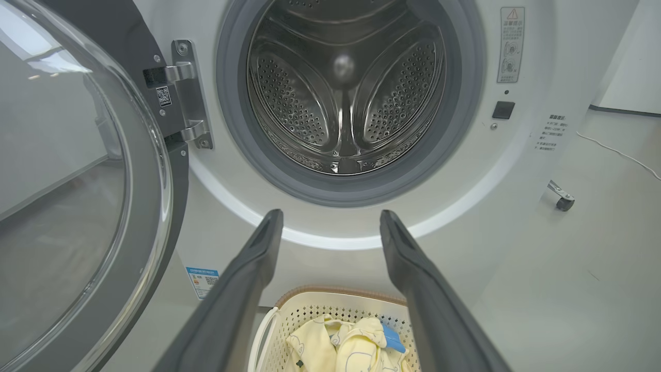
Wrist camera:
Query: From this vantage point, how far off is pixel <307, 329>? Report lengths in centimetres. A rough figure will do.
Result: 44cm.
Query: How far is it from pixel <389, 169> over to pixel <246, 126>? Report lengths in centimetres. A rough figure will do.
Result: 21cm.
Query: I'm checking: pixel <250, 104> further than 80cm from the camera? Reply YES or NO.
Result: NO.
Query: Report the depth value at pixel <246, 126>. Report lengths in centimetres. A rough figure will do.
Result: 34cm.
